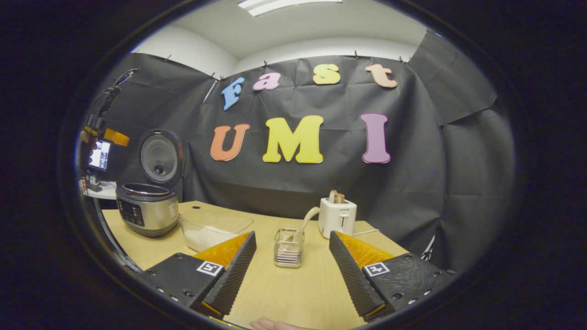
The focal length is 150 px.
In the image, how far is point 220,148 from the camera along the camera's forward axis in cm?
98.9

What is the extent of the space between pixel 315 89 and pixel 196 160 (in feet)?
3.480

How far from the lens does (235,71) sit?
48.64 inches

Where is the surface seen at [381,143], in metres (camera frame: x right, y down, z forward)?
(0.469, -0.206, 0.662)

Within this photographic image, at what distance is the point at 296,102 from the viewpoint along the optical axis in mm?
874

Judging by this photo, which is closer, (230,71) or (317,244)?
(317,244)

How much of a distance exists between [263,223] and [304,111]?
76.6 centimetres

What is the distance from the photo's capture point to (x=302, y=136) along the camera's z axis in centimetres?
82.3

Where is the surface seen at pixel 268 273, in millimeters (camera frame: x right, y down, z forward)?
(-52, 250, 282)

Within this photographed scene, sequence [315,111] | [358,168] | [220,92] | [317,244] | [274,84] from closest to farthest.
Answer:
1. [317,244]
2. [358,168]
3. [315,111]
4. [274,84]
5. [220,92]

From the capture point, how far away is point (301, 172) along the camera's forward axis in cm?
80.5

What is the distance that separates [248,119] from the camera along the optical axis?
3.204ft

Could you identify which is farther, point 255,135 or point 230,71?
point 230,71

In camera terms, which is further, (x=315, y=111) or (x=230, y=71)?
(x=230, y=71)

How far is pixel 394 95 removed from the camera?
627 mm

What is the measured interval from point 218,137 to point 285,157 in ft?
1.929

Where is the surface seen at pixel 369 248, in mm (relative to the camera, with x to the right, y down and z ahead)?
(65, 65, 100)

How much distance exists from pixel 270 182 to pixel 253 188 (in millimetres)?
114

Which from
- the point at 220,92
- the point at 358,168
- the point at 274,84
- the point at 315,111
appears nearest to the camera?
the point at 358,168

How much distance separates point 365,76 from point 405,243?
1207 mm

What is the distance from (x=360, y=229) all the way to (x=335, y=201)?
0.664ft

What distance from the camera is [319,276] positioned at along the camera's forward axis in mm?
273

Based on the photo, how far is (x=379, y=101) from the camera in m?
0.671
